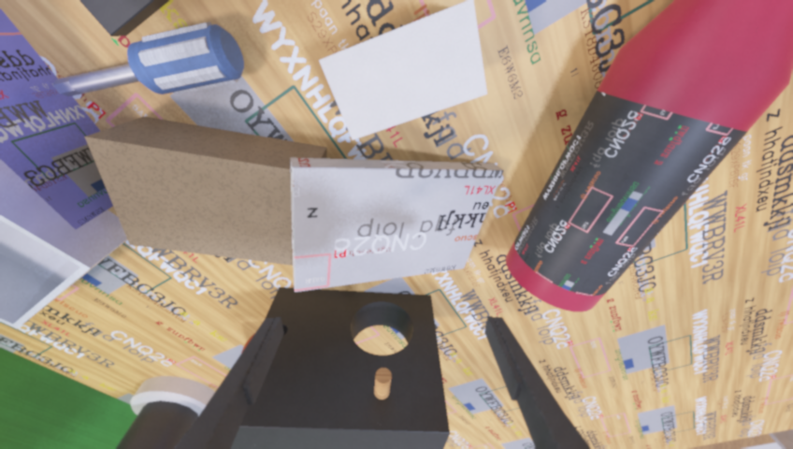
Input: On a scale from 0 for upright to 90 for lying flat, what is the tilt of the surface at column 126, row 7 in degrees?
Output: 90°
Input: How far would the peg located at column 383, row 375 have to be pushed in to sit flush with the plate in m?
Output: 0.019 m
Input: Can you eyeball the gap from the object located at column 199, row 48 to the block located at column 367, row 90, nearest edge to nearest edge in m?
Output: 0.050 m
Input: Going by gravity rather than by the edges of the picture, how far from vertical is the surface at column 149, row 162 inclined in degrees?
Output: 90°
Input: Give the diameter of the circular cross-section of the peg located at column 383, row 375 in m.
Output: 0.010 m
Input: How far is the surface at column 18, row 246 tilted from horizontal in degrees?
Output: 0°
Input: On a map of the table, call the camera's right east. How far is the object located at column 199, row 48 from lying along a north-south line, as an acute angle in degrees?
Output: 81°
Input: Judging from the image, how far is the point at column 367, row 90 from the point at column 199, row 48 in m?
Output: 0.084 m
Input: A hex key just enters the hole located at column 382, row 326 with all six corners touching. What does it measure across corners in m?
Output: 0.050 m
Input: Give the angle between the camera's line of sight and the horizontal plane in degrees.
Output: 56°
